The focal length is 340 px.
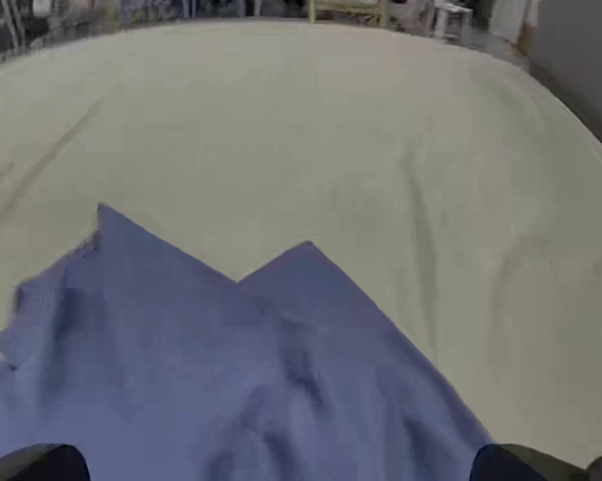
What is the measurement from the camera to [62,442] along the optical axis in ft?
0.460

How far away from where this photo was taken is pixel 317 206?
0.304m

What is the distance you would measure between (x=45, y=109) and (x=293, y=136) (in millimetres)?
477

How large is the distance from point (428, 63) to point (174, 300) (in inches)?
29.54

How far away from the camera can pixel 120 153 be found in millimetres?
363

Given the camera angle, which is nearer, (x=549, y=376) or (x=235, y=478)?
(x=235, y=478)

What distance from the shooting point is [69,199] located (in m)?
0.303

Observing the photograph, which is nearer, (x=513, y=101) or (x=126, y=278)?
(x=126, y=278)

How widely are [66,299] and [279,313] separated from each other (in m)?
0.160

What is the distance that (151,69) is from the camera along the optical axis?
0.588 metres

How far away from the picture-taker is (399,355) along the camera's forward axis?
0.651ft

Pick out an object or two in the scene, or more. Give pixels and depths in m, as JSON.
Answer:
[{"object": "shirt", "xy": [233, 388], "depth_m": 0.179}]

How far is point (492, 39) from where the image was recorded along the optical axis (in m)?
4.572

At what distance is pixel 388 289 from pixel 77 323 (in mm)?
223

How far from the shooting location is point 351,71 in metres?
0.582

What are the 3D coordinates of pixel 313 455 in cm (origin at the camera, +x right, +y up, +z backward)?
(0.8, -11.1, -15.5)

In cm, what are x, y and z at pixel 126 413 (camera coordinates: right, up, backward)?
(-9.9, -9.6, -16.1)

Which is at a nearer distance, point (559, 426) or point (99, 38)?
point (559, 426)
